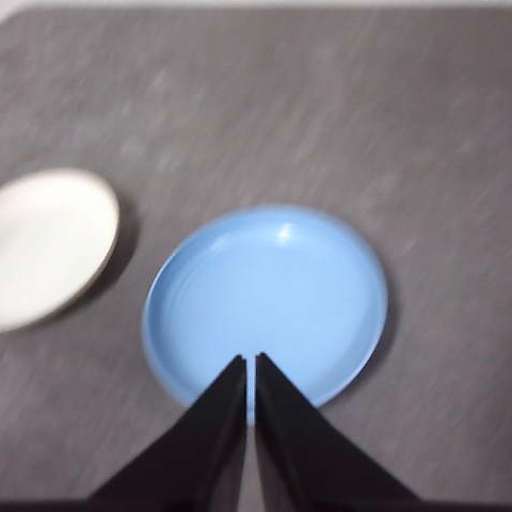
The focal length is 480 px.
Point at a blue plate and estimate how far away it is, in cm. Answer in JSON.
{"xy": [278, 282], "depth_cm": 42.6}
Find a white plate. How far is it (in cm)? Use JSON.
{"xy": [30, 248], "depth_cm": 51.0}
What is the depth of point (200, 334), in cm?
41.0
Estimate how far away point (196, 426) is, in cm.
8.6
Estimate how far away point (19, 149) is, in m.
0.630
